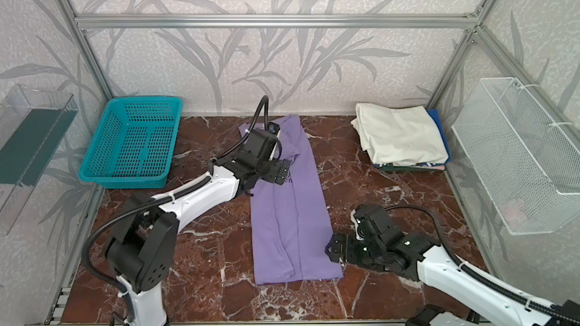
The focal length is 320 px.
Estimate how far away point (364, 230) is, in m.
0.687
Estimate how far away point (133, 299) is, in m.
0.548
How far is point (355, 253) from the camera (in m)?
0.754
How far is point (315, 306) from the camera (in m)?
0.811
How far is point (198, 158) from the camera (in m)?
1.117
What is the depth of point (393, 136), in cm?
105.9
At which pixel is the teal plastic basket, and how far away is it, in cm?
(134, 146), 114.3 cm
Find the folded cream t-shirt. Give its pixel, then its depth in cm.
(407, 135), 106.1 cm
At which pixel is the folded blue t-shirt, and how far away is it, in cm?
(435, 113), 120.3 cm
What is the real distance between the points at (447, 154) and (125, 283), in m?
0.960
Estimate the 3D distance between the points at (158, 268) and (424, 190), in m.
0.868
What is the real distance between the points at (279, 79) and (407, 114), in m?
0.469
